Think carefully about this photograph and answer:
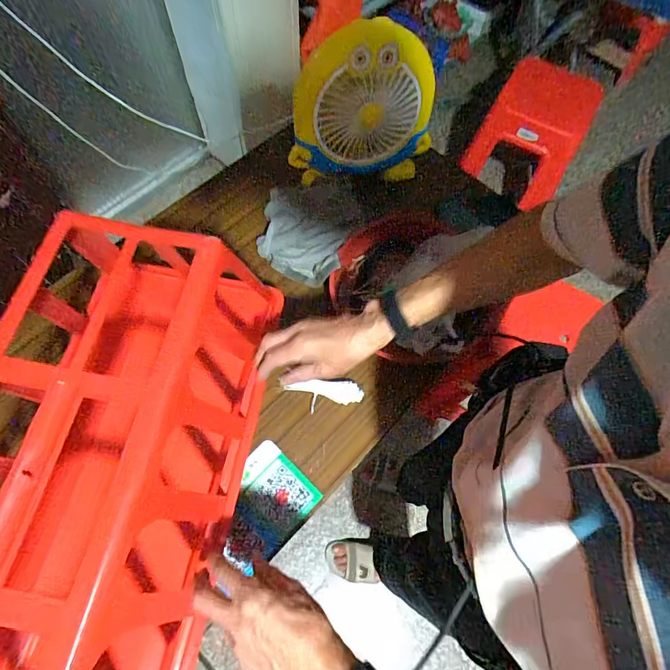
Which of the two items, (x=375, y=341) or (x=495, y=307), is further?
(x=495, y=307)

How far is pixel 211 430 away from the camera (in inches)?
24.36

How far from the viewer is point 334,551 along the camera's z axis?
1182 mm

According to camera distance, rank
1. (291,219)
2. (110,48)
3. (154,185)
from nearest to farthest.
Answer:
(291,219)
(110,48)
(154,185)

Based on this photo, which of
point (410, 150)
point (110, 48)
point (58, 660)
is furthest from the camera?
point (110, 48)

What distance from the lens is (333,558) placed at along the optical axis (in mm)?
1181

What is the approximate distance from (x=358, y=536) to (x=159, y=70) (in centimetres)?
159.2

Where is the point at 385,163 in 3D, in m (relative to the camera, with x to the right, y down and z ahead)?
(0.099, -0.341, 0.808)

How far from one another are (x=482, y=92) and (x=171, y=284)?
2.610ft

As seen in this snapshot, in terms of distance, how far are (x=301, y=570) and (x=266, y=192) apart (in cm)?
106.4

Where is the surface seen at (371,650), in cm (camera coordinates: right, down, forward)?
(10.0, 86.6, 112.0)

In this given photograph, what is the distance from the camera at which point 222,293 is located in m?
0.65

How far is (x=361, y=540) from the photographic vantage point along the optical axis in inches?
47.84

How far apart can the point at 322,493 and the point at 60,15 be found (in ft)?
4.52

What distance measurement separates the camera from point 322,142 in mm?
737

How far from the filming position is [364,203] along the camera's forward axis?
0.77 metres

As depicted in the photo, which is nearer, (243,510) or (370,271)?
(243,510)

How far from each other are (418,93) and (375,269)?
0.30 metres

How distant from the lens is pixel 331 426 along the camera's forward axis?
2.090 ft

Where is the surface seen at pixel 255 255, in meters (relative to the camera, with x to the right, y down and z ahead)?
(-0.140, -0.140, 0.719)

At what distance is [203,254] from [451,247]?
40.0 cm

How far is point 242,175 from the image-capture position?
2.596 ft
